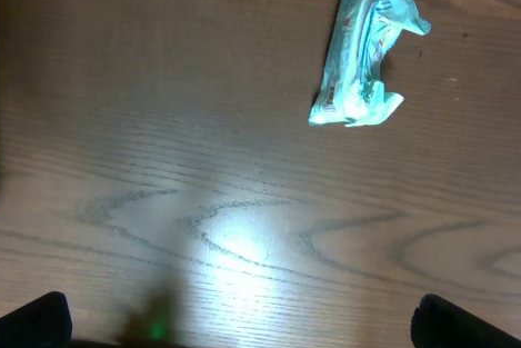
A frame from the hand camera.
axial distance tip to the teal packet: 8.0 inches
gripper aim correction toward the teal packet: Right 3.8 inches and up 2.8 inches
